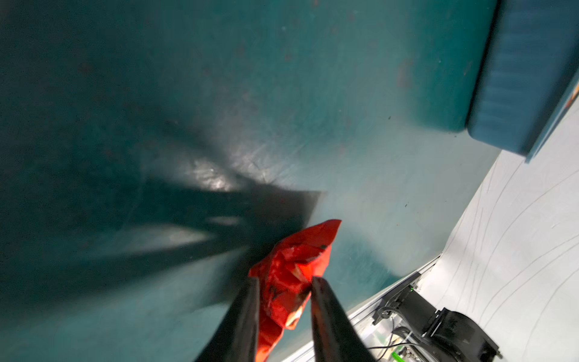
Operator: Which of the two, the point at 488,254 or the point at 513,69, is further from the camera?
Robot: the point at 488,254
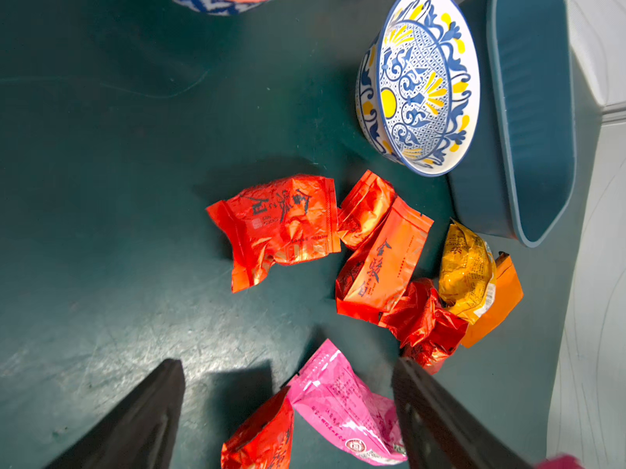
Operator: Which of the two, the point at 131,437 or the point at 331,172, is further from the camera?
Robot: the point at 331,172
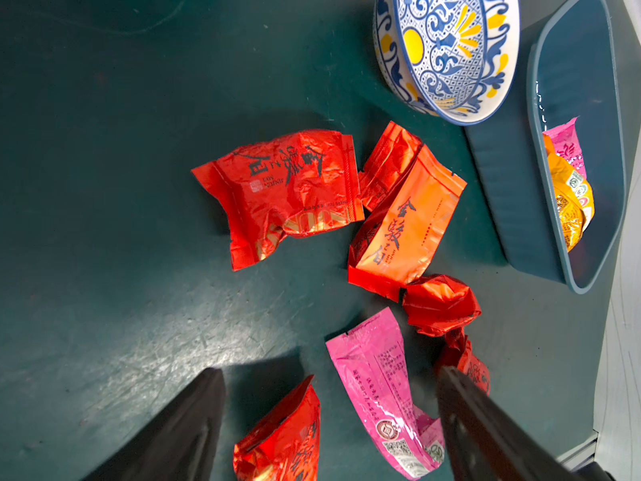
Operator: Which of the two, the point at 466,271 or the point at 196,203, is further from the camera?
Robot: the point at 466,271
